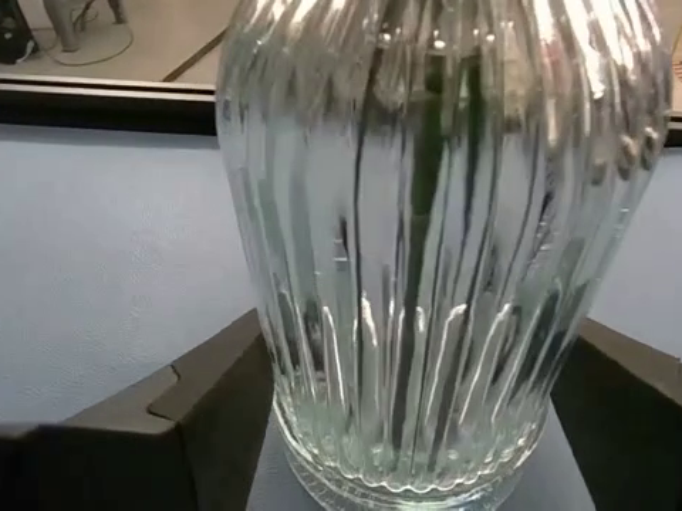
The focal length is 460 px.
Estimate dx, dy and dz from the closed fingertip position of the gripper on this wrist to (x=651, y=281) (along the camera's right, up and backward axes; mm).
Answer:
(87, 8, -41)

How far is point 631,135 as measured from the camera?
0.06m

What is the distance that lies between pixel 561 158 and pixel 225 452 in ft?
0.22

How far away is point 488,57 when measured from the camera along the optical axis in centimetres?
5.3

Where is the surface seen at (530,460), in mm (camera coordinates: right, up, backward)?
(45, -49, -107)

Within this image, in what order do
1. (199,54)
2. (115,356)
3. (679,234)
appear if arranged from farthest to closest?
1. (199,54)
2. (679,234)
3. (115,356)

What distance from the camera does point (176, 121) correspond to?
0.746ft

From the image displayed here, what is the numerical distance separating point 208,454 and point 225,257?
0.342ft

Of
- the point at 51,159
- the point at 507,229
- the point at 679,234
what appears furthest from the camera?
the point at 51,159

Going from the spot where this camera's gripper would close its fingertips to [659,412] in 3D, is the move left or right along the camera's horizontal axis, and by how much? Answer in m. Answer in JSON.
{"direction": "right", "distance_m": 0.027}

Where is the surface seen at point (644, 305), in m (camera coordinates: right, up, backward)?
(0.099, -0.016, -0.142)

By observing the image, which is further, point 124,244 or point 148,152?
point 148,152

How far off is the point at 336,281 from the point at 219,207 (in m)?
0.13

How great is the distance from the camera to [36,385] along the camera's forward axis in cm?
13.1

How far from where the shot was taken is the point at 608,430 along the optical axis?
2.98 inches

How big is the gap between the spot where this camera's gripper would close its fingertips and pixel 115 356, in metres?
0.09

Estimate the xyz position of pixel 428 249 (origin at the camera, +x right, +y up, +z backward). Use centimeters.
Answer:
(1.2, 0.1, -6.2)

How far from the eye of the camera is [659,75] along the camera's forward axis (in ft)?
0.19

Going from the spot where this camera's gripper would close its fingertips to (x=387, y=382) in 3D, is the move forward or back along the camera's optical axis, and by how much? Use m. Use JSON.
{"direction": "back", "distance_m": 0.033}

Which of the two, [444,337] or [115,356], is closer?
[444,337]

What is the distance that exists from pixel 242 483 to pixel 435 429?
0.115 ft

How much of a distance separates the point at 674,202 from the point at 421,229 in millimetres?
174

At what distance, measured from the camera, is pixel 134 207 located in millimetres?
192

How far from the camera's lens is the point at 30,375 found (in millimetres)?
134

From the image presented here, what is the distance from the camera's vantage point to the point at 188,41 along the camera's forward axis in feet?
9.69

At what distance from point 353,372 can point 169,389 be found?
0.03 meters

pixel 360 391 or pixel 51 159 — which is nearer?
pixel 360 391
